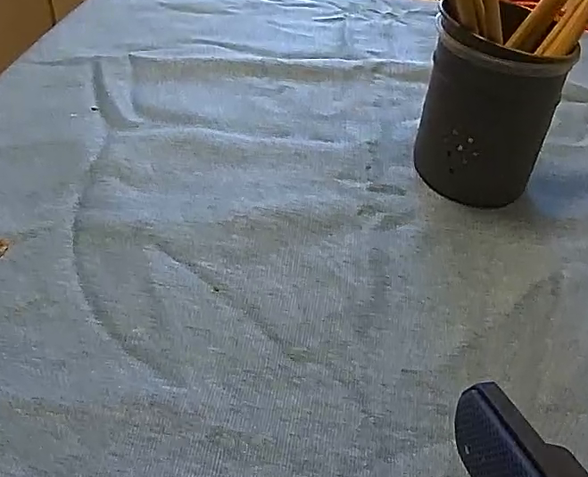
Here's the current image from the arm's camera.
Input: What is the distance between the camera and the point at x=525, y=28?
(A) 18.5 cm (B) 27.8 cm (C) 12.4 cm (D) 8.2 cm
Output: B
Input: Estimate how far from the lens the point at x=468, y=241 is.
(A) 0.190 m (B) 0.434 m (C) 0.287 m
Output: C
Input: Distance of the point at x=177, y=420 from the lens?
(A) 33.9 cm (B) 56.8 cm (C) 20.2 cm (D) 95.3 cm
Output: C
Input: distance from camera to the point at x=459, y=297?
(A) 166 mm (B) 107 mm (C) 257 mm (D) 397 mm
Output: C
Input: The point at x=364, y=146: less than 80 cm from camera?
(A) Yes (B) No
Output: A
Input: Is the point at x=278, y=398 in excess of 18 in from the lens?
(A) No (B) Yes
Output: A
